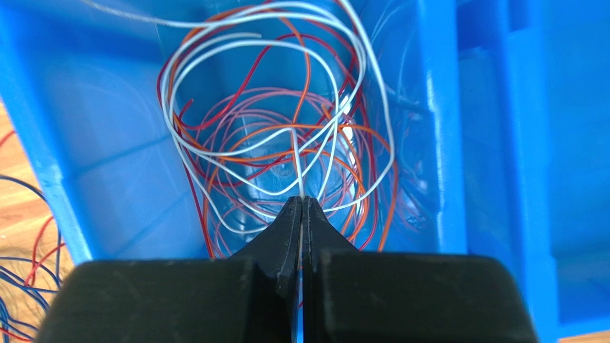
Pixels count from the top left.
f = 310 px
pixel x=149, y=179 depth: 16.2 cm
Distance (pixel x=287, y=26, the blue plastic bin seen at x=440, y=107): 12.5 cm
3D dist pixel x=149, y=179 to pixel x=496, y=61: 16.2 cm
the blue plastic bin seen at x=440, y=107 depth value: 9.9 cm
